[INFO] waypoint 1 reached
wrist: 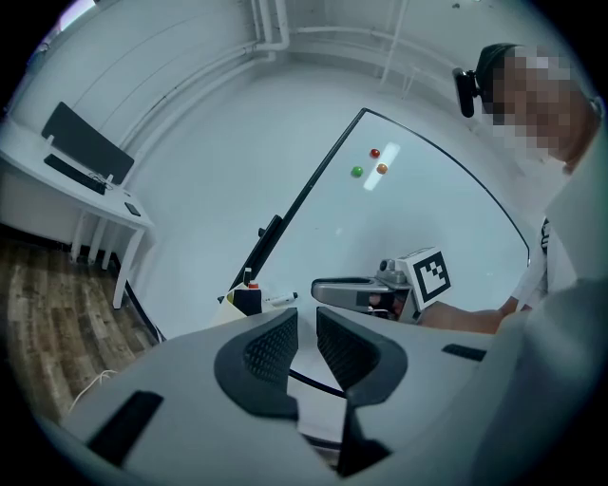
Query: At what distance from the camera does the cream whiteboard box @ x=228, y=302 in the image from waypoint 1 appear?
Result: roughly 22.9 centimeters
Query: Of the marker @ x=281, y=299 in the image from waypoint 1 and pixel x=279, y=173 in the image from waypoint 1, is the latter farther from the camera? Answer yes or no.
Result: yes
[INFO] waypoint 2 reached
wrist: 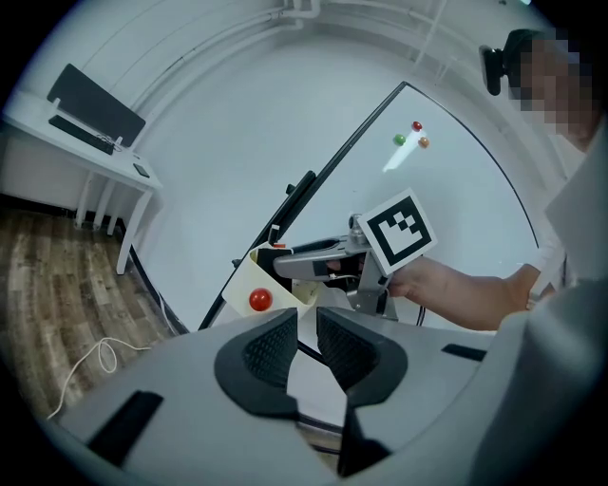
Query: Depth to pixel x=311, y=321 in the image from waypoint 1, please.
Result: roughly 30.7 centimeters
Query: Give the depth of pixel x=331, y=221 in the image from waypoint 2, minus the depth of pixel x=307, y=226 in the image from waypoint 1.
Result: -5.3 centimeters
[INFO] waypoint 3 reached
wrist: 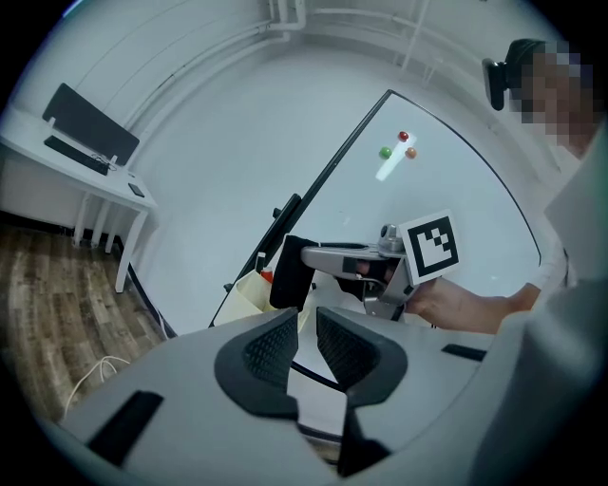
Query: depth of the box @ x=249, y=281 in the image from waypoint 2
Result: roughly 19.8 centimeters
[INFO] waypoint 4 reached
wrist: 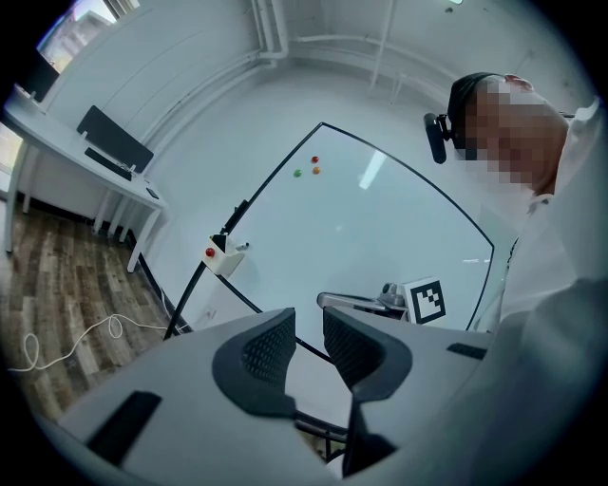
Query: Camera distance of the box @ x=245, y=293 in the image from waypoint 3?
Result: roughly 21.4 centimeters
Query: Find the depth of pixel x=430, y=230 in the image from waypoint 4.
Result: roughly 47.2 centimeters
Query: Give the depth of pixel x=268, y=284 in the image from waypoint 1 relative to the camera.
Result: roughly 32.9 centimeters
